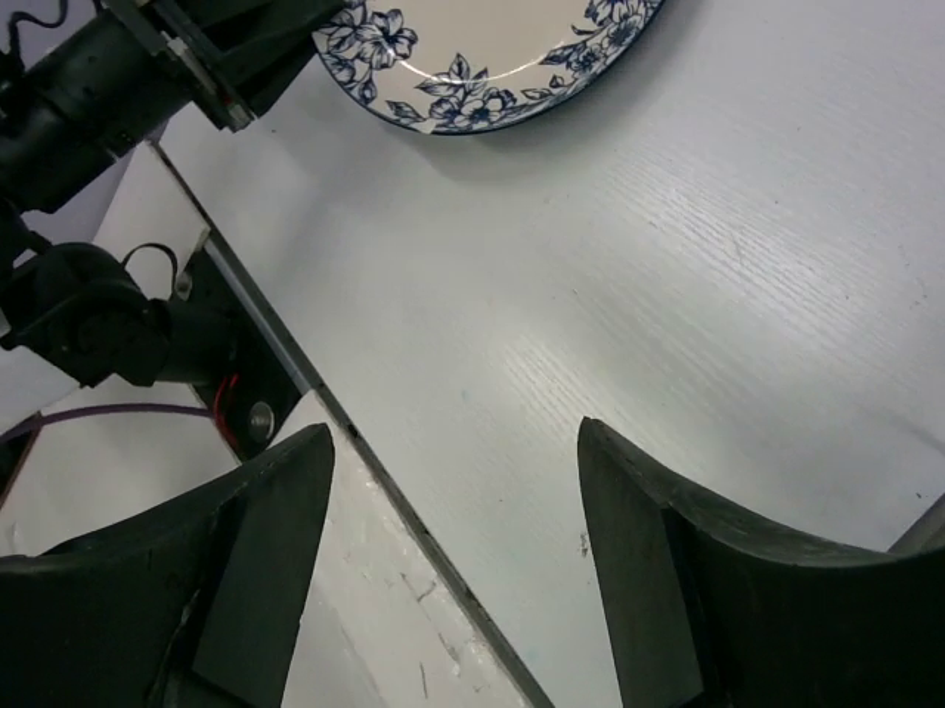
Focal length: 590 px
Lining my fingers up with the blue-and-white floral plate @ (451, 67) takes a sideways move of 7 mm to the left.
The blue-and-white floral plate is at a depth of 322 mm.
